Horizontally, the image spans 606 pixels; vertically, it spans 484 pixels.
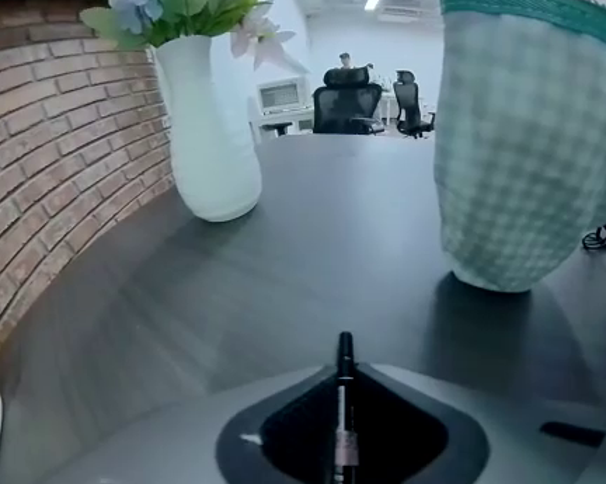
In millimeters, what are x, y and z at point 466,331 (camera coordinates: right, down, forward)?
(103, 57, 103)

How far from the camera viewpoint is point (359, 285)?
151 millimetres

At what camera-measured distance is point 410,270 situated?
153mm

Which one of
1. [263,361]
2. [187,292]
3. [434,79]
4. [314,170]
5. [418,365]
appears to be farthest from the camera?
[434,79]

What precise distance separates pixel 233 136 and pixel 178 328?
0.666 feet

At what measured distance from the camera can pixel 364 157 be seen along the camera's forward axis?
39.1 centimetres

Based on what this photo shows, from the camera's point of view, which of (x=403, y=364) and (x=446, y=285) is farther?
(x=446, y=285)

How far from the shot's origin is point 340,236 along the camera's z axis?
20.2 cm

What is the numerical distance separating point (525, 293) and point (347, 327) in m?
0.148

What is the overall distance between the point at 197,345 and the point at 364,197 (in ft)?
0.773

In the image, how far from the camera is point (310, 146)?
511mm

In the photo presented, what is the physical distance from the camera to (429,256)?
16.1cm

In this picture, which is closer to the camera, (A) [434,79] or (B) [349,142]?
(B) [349,142]

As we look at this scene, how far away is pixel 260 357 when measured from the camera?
0.397 feet

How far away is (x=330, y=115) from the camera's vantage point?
1.464m

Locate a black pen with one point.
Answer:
(342,427)

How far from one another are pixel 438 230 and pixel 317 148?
386 mm

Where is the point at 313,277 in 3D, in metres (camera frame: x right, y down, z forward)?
(0.008, 0.028, 0.166)
